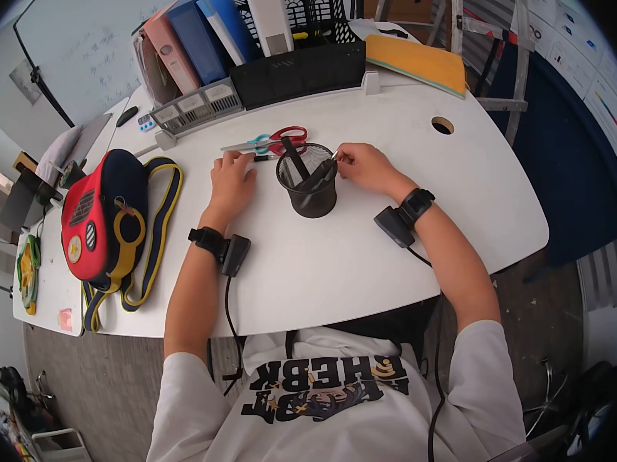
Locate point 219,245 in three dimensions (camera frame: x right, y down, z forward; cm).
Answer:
(-14.0, 2.4, 35.7)

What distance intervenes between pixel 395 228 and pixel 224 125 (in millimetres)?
456

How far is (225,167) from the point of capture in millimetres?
397

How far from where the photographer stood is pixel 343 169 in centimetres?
38.8

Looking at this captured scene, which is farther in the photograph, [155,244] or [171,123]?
[171,123]

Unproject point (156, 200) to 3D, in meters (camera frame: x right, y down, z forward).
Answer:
(-0.344, -0.069, 0.454)

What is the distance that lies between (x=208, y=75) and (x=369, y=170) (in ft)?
1.340

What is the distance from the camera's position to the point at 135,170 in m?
0.433

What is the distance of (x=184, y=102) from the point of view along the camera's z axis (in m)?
0.445

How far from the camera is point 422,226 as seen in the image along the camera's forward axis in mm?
337

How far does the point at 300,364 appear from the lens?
34.5 centimetres

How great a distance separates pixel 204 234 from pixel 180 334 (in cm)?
15.8

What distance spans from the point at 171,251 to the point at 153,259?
0.048 m

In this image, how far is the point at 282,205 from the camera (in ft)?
1.375

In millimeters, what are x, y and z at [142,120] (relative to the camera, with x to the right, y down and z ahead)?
(-492, -332, 521)

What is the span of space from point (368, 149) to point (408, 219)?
0.128m

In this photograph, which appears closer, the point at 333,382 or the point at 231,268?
the point at 333,382

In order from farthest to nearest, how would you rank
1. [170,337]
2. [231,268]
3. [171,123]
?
[171,123], [231,268], [170,337]

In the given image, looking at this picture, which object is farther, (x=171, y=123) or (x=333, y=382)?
(x=171, y=123)

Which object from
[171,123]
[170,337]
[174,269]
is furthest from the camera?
[171,123]

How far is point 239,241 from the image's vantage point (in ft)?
1.214

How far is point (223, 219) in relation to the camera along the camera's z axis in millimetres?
357

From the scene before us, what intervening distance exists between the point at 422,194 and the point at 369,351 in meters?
0.264
